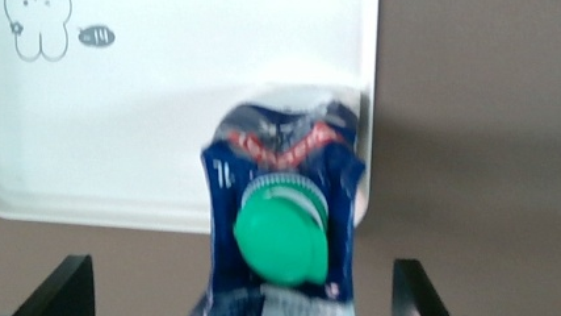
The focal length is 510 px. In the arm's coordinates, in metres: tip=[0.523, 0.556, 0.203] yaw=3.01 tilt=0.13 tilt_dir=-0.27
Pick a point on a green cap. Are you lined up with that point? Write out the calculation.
Green cap: at (283, 216)
Where the gripper would land: (261, 237)
Offset right in the picture: about 0.008 m
Offset up in the picture: about 0.009 m
Picture right, in the arm's axes = (cos(yaw), sin(yaw)) = (cos(3.01), sin(3.01)) = (-0.991, 0.131)
Picture up, in the arm's axes = (-sin(yaw), cos(yaw)) = (-0.131, -0.991)
Move = offset right * picture right + offset up * picture up = 0.008 * (-0.991, 0.131) + 0.009 * (-0.131, -0.991) = (-0.009, -0.008) m
New position = tip + move = (0.523, 0.556) + (-0.009, -0.008) = (0.514, 0.548) m
Distance to move = sqrt((-0.009)^2 + (-0.008)^2) = 0.012 m
Lined up (within 0.02 m)? 0.012 < 0.02, so yes
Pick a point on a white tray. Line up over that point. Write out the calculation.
White tray: at (99, 84)
Where the gripper would land: (261, 237)
Offset right in the picture: about -0.148 m
Offset up in the picture: about 0.041 m
Picture right, in the arm's axes = (cos(yaw), sin(yaw)) = (cos(3.01), sin(3.01)) = (-0.991, 0.131)
Picture up, in the arm's axes = (-sin(yaw), cos(yaw)) = (-0.131, -0.991)
Move = offset right * picture right + offset up * picture up = -0.148 * (-0.991, 0.131) + 0.041 * (-0.131, -0.991) = (0.141, -0.060) m
New position = tip + move = (0.523, 0.556) + (0.141, -0.060) = (0.664, 0.496) m
Distance to move = sqrt(0.141^2 + (-0.060)^2) = 0.153 m
Lined up already (within 0.02 m)? 0.153 >= 0.02, so no
